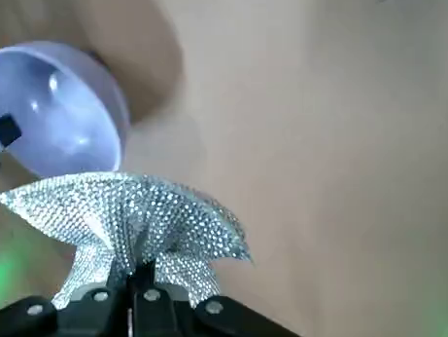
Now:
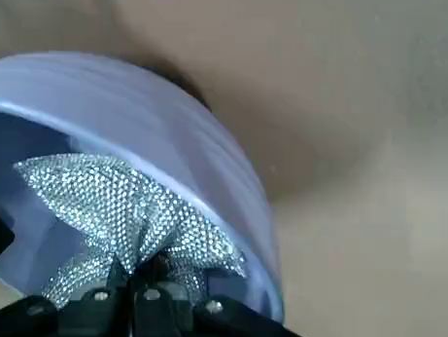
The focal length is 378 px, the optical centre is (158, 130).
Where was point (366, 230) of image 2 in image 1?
[177, 133]
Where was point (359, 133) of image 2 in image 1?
[162, 82]
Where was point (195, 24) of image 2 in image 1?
[98, 35]
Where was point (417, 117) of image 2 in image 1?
[179, 75]
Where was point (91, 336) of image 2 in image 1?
on the gripper
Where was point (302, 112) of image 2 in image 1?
[141, 73]
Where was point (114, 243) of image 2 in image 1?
moved
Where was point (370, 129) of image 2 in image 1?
[165, 80]
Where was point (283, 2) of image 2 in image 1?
[127, 29]
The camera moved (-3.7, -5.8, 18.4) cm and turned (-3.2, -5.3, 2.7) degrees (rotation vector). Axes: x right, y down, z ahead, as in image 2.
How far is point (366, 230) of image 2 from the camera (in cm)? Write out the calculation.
Same point in image 1: (177, 133)
Lens distortion: small
Corrected for the turn = (177, 133) rotated by (3.2, 5.3, -2.7) degrees = (212, 110)
Shift in x = 212 - 366 = -154 px
Pixels from centre = 212 - 158 = 54 px
Depth = (focal length * move right - pixels from centre * move ahead) / shift = (378 * (-3.7) - 54 * 18.4) / (-154) = (-1398.6 - 993.6) / (-154) = -2392.2 / (-154) = 15.5 cm
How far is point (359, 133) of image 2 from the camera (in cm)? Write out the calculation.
Same point in image 1: (162, 82)
Lens distortion: small
Corrected for the turn = (162, 82) rotated by (3.2, 5.3, -2.7) degrees = (194, 59)
Shift in x = 194 - 359 = -165 px
Pixels from centre = 194 - 158 = 36 px
Depth = (focal length * move right - pixels from centre * move ahead) / shift = (378 * (-3.7) - 36 * 18.4) / (-165) = (-1398.6 - 662.4) / (-165) = -2061 / (-165) = 12.5 cm
